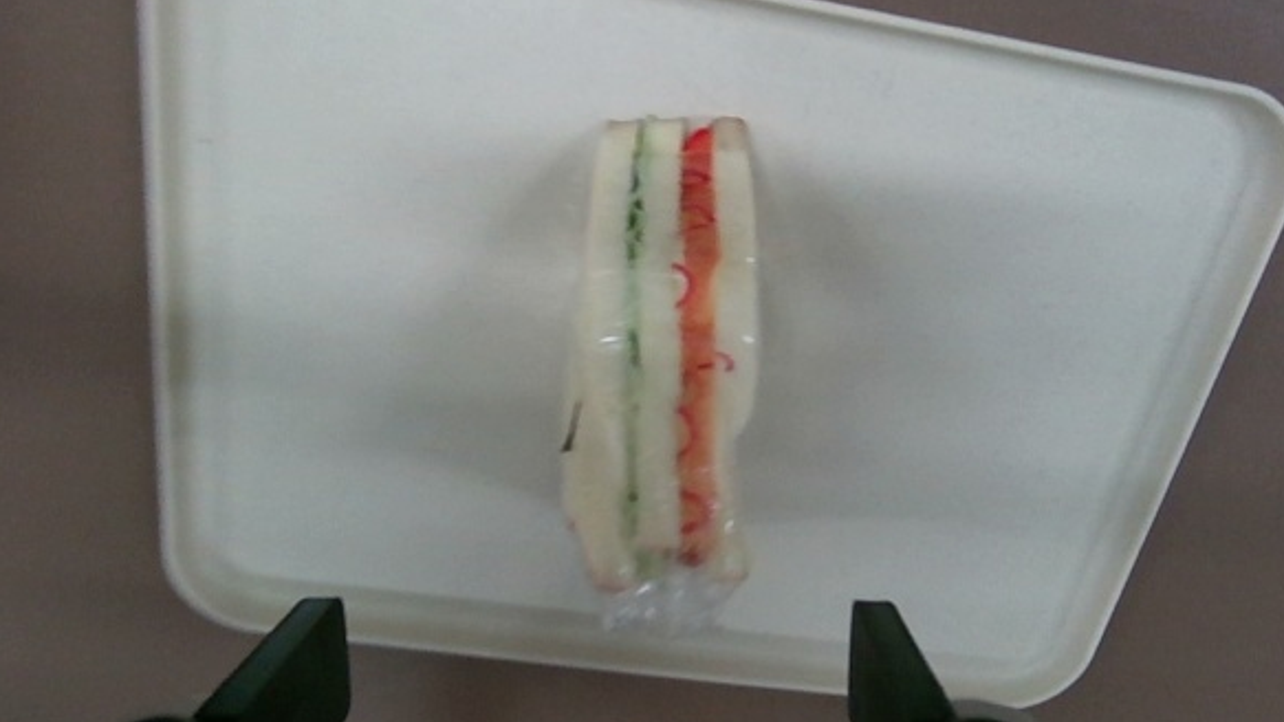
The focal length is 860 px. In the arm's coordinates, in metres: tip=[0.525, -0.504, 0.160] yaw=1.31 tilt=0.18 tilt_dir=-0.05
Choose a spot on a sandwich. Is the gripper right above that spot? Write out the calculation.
Sandwich: at (664, 370)
Spot straight below the gripper: (611, 438)
Error right in the image: about 0.014 m
Error up in the image: about 0.016 m
Image right, in the arm's axes = (cos(yaw), sin(yaw)) = (cos(1.31), sin(1.31)) = (0.258, 0.966)
Image up, in the arm's axes = (-sin(yaw), cos(yaw)) = (-0.966, 0.258)
Move = error right * image right + error up * image up = 0.014 * (0.258, 0.966) + 0.016 * (-0.966, 0.258) = (-0.012, 0.018) m
Target = tip + move = (0.525, -0.504) + (-0.012, 0.018) = (0.513, -0.486) m
Length of the move = sqrt((-0.012)^2 + 0.018^2) = 0.022 m
Lined up (within 0.02 m)? 0.022 >= 0.02, so no
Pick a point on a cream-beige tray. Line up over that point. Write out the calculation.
Cream-beige tray: at (355, 128)
Spot straight below the gripper: (611, 438)
Error right in the image: about -0.083 m
Error up in the image: about 0.075 m
Image right, in the arm's axes = (cos(yaw), sin(yaw)) = (cos(1.31), sin(1.31)) = (0.258, 0.966)
Image up, in the arm's axes = (-sin(yaw), cos(yaw)) = (-0.966, 0.258)
Move = error right * image right + error up * image up = -0.083 * (0.258, 0.966) + 0.075 * (-0.966, 0.258) = (-0.094, -0.061) m
Target = tip + move = (0.525, -0.504) + (-0.094, -0.061) = (0.431, -0.565) m
Length of the move = sqrt((-0.094)^2 + (-0.061)^2) = 0.112 m
Lined up before the move (within 0.02 m)? 0.112 >= 0.02, so no
